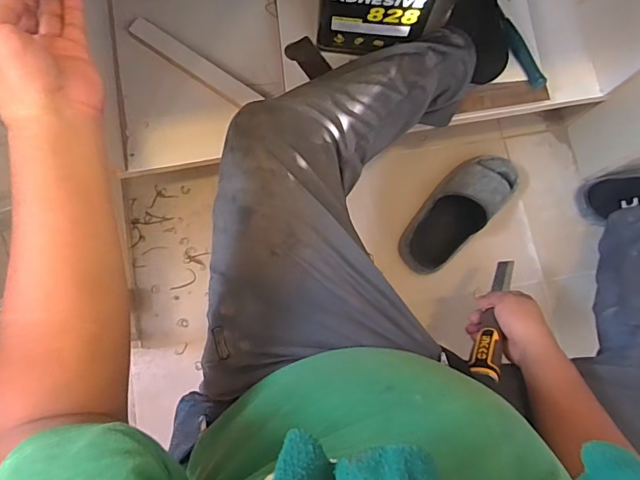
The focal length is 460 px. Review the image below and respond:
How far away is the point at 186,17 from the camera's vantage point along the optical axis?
0.816 meters

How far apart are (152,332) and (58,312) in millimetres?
553

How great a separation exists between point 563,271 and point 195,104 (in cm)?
74.3

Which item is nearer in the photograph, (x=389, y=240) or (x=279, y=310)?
(x=279, y=310)

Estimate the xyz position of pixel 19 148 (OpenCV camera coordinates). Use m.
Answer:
(-0.212, -0.065, 0.314)

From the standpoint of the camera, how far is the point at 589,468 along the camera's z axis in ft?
0.835

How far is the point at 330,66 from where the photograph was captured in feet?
2.474

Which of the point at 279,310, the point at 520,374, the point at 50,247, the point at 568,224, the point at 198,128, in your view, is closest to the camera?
the point at 50,247

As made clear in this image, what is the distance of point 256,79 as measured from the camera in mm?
792

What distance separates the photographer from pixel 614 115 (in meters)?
0.821

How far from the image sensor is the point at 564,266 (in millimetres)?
881

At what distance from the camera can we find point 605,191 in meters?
0.866

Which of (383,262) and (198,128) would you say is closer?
(198,128)

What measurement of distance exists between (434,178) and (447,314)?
0.925 ft

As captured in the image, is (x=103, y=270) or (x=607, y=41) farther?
(x=607, y=41)

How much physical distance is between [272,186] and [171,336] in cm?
46.4

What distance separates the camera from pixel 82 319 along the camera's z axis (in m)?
0.330

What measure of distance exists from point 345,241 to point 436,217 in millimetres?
368

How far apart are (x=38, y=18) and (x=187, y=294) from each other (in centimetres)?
56.9

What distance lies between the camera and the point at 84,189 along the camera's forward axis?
33.2 cm

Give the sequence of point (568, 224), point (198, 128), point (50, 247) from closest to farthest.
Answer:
point (50, 247)
point (198, 128)
point (568, 224)

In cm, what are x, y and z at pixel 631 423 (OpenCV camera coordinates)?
(34.8, 20.5, 52.1)

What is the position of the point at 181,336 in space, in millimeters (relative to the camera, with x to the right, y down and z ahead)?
(-259, 180, 845)
